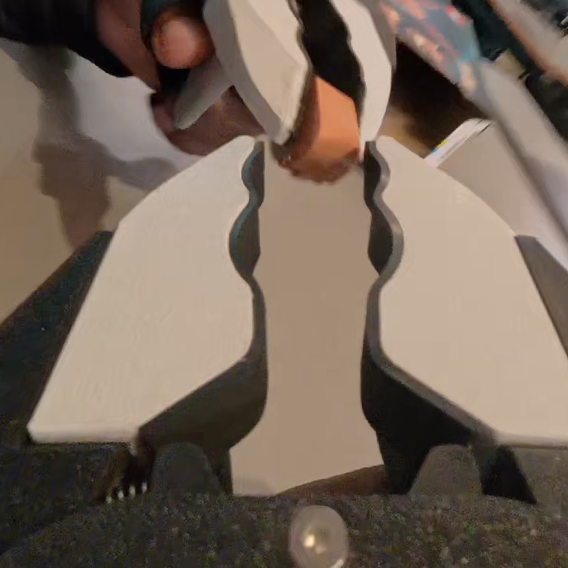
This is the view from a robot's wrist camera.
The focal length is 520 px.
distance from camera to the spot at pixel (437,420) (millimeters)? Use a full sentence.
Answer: Looking through the camera, the spot at pixel (437,420) is about 71 mm away.
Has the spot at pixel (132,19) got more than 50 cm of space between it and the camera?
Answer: Nope.
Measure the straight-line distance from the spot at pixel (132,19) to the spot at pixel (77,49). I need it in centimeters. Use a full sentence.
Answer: A straight line from the spot at pixel (132,19) to the spot at pixel (77,49) would be 6.9 cm long.
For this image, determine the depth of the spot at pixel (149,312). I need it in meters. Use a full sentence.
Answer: The estimated depth of the spot at pixel (149,312) from the camera is 0.082 m.
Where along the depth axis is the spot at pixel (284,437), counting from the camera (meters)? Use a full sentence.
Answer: The distance from the camera to the spot at pixel (284,437) is 0.246 m.
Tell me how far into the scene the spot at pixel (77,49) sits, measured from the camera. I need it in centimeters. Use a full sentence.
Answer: The estimated depth of the spot at pixel (77,49) from the camera is 27.4 cm.
